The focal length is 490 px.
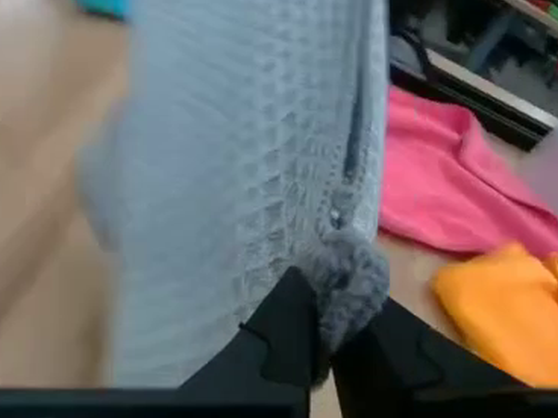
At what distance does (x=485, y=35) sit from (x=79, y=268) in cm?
253.4

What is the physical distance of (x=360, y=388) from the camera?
78 millimetres

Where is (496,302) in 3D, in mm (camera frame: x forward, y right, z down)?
(359, 157, 67)

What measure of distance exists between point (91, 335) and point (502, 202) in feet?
1.311

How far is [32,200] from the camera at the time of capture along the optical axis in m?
0.281

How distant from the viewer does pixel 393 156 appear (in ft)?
1.569

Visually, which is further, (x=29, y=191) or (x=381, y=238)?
(x=381, y=238)

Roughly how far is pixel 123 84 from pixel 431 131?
316mm

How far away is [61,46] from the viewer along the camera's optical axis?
0.386m

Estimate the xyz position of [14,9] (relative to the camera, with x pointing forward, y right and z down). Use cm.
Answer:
(39.1, -21.5, -16.2)

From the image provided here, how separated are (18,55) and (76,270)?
0.193 meters

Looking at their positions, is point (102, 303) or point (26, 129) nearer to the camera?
point (102, 303)

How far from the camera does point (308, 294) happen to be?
0.089 m

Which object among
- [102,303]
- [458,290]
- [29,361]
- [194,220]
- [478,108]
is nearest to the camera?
[194,220]

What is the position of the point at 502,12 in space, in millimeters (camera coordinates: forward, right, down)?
(2275, 1037, -912)

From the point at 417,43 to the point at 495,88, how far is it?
0.536ft

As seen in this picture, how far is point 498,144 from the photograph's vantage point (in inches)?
24.28

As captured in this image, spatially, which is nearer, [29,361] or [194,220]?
[194,220]

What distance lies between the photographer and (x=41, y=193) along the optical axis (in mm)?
287

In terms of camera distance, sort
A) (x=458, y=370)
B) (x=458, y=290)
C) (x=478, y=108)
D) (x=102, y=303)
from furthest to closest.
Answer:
(x=478, y=108)
(x=458, y=290)
(x=102, y=303)
(x=458, y=370)

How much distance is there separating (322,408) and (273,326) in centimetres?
22.0

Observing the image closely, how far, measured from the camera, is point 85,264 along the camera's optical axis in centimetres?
26.9

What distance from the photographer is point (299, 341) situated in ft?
0.231
